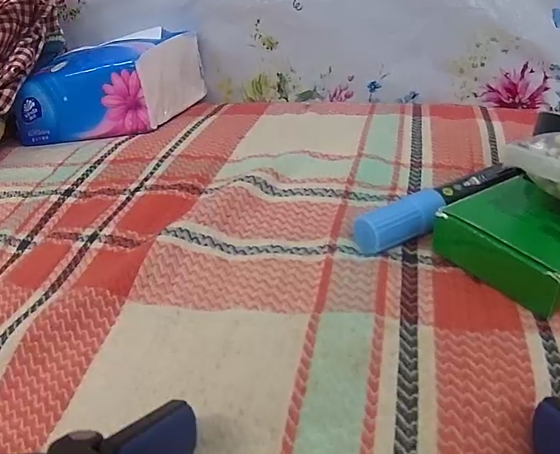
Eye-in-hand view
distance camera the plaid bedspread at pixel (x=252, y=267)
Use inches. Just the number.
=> 8.1
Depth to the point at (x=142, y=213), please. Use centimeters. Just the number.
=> 25.2
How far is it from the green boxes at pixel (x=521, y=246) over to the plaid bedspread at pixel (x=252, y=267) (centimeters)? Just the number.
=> 10.4
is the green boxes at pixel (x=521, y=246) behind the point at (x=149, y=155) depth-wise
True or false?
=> False.
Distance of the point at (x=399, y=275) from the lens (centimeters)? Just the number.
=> 19.2
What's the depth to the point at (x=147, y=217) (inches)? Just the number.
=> 9.8
